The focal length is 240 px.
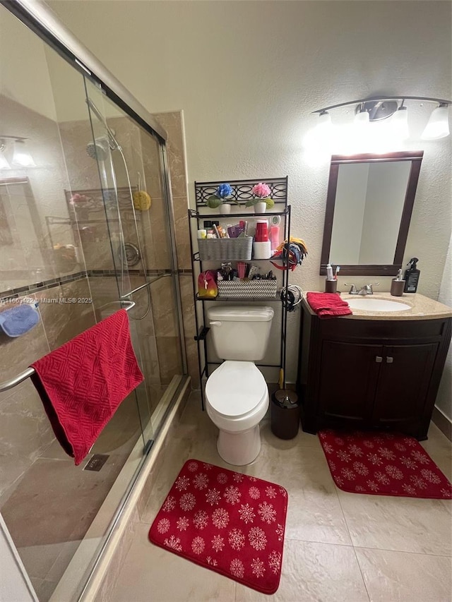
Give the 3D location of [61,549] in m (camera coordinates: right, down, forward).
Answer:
(-0.66, 1.00, 0.96)

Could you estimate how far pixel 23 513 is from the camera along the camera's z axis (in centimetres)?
111

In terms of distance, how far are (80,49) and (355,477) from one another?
7.45 ft

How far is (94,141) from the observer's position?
119cm

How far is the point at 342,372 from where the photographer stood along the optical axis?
1.41 meters

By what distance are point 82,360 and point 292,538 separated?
46.4 inches

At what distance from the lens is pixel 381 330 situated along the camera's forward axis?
1302 millimetres

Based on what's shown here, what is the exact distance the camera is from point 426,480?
1.26 metres

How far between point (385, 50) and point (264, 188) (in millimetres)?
974

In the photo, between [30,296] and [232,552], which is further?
[30,296]

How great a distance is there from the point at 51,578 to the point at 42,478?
0.52 m

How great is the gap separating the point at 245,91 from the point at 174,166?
23.9 inches

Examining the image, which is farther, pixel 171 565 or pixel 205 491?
pixel 205 491

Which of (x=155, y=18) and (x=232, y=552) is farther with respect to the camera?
(x=155, y=18)

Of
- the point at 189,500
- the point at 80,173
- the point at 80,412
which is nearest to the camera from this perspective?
the point at 80,412

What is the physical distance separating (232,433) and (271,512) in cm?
38

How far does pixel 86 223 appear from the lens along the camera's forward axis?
1492mm

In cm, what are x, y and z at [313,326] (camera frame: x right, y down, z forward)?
(51, 15, 138)

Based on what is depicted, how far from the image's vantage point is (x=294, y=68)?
4.50 feet

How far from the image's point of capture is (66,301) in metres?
1.47

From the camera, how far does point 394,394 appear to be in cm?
141

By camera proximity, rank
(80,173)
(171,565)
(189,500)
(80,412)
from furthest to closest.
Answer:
(80,173) → (189,500) → (171,565) → (80,412)

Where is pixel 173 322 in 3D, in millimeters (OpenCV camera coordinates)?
(-396, 165, 1790)
